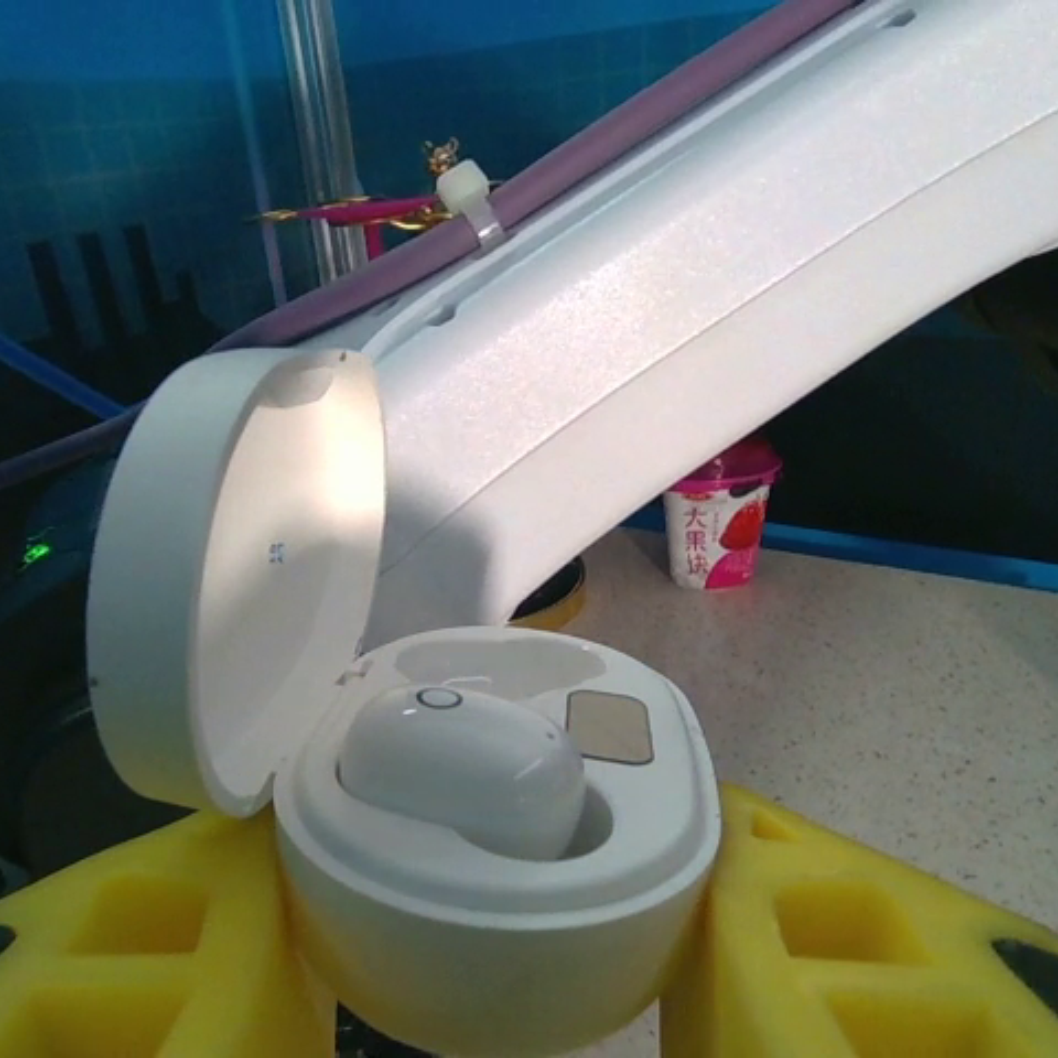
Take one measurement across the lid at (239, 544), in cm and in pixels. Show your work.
Physical size ~ 3.6 cm
Edges: (187, 806), (278, 352)
Size in the image = sqrt((278 - 187)**2 + (806 - 352)**2) = 463 px
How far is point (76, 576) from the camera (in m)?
0.12
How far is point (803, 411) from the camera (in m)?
0.72
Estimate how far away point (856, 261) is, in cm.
14.8
